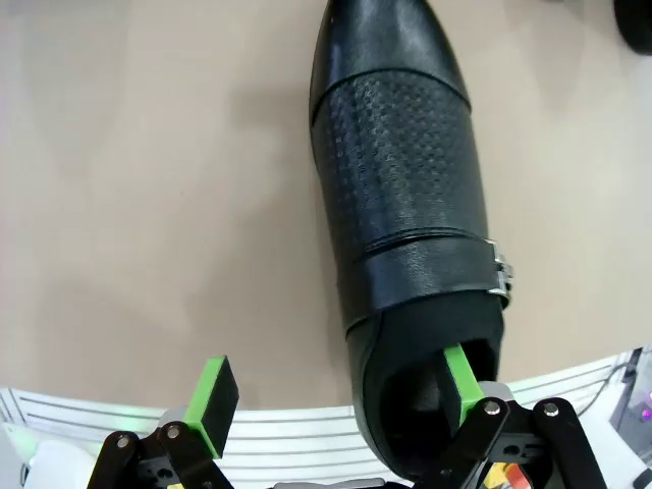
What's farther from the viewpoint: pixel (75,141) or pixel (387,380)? Given pixel (75,141) and pixel (387,380), the farther one from the lens is pixel (75,141).
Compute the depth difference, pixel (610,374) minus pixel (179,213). The extra depth of pixel (610,374) over pixel (179,213) is 30.2cm.
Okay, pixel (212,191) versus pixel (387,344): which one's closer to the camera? Comparing how far pixel (212,191) and pixel (387,344) are from the camera, the nearer is pixel (387,344).
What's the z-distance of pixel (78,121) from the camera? The distance from the camera to pixel (78,121) is 16.6cm.
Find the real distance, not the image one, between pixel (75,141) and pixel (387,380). Between pixel (75,141) and pixel (387,380), the distance is 20.5cm.
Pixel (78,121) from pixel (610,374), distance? The 3D distance between pixel (78,121) and pixel (610,374) comes to 77.9cm.
